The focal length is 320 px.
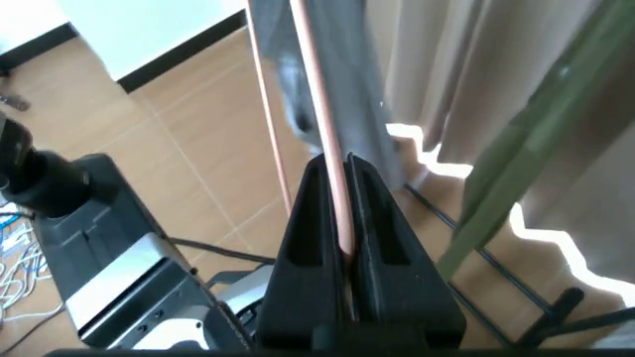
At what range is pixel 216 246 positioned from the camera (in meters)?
1.25

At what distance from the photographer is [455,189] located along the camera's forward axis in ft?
3.70

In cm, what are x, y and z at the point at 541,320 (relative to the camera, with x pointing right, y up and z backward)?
(65.4, -41.2, -91.6)

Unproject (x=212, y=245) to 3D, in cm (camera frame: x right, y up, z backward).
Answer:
(-40.0, -25.9, -124.2)

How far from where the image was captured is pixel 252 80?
5.264ft

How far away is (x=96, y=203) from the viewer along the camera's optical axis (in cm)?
48.2

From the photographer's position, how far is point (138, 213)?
47.0cm

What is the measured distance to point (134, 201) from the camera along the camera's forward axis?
0.48 m

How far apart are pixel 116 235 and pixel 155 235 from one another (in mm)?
59

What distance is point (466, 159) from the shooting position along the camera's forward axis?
1.11 meters

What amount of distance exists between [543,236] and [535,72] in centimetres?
55.1

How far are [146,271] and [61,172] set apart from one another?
0.20 m

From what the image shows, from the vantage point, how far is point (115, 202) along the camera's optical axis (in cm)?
48.1

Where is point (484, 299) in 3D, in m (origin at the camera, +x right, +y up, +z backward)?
(0.510, -0.366, -0.958)

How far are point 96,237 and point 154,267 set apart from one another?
0.413 ft

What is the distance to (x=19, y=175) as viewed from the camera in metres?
0.40
